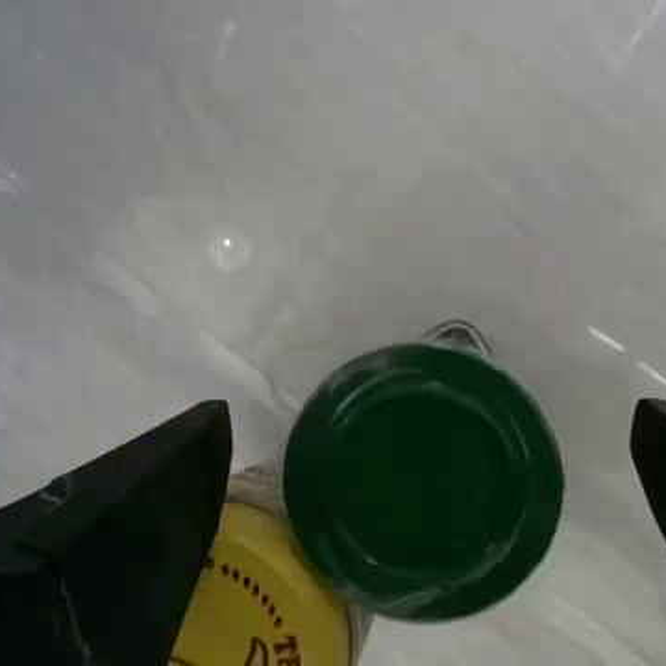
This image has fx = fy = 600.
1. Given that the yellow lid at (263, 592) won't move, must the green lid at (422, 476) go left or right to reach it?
Left
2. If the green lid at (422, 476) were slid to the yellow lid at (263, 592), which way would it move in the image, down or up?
Down
